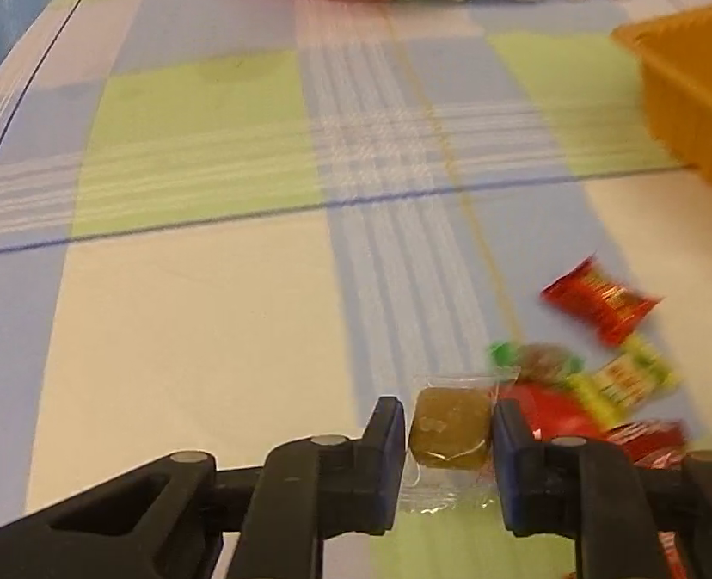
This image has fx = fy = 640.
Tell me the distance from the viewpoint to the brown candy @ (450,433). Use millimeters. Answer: 144 millimeters.
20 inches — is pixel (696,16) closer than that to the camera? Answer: yes
